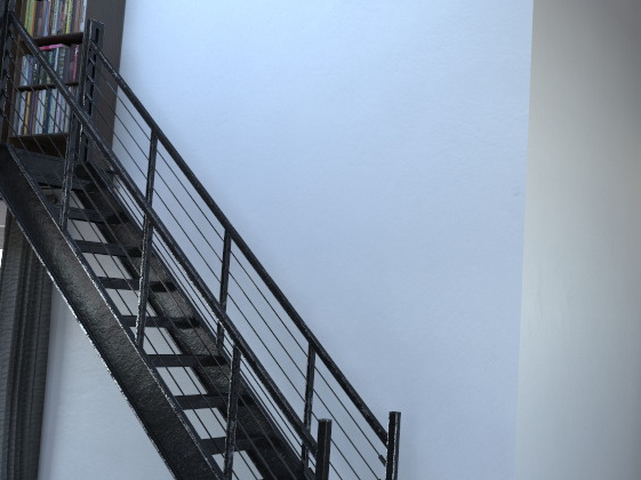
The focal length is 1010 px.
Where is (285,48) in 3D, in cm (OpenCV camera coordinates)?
(-19, -102, 540)

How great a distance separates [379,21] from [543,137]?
1043 millimetres

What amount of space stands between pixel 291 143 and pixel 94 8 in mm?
1526

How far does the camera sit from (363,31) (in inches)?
202

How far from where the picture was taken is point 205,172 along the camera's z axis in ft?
18.4

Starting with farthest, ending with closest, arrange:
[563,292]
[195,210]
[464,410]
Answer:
[195,210]
[563,292]
[464,410]

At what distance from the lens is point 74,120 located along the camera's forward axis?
4992mm

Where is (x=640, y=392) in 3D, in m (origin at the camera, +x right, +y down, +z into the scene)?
(1.95, 0.93, 6.11)

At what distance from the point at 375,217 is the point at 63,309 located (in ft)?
7.09

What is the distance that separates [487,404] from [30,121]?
3194mm

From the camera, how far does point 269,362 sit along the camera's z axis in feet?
17.2

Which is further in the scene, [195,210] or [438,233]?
[195,210]

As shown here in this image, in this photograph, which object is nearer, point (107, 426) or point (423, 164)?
point (423, 164)

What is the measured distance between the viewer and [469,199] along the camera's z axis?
15.5 feet

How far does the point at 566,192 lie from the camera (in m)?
5.00

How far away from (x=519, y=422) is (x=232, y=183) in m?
2.02

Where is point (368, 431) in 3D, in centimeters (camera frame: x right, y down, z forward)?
(23, 92, 490)

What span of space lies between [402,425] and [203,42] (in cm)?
242

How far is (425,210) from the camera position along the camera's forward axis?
4.84 metres

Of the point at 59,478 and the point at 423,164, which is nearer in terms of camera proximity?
the point at 423,164

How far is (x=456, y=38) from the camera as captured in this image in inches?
190

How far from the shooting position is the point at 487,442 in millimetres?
4553

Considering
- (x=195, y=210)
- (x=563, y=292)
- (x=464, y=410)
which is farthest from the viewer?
(x=195, y=210)
